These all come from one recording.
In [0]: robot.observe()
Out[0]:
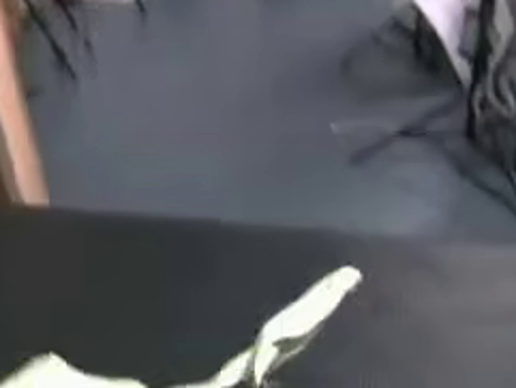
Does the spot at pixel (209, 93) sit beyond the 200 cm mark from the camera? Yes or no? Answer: yes
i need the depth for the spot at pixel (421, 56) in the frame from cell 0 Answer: approx. 324.6 cm
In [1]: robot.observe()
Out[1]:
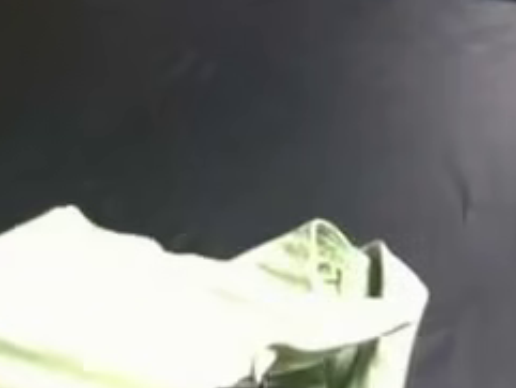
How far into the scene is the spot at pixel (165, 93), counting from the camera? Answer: approx. 43.4 cm
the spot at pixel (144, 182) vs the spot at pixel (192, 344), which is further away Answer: the spot at pixel (144, 182)
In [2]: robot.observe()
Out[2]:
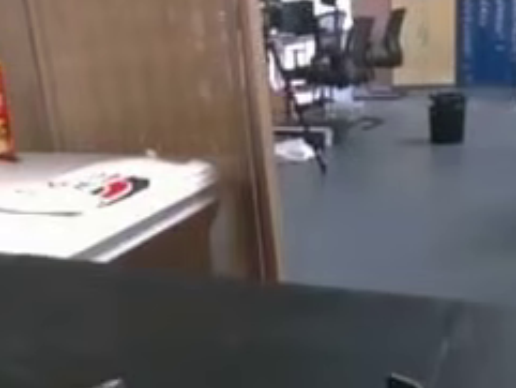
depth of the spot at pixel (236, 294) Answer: approx. 67.3 cm
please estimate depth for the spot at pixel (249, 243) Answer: approx. 134.0 cm
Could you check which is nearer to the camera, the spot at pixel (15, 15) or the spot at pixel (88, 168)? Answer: the spot at pixel (88, 168)
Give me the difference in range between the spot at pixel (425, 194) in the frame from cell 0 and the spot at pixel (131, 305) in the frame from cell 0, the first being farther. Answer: approx. 178.1 cm
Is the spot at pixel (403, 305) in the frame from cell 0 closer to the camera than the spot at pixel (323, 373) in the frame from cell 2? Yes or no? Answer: yes
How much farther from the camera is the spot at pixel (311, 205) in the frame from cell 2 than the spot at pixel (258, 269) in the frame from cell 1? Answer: 366.7 cm
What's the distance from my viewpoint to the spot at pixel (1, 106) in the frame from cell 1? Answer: approx. 41.9 cm
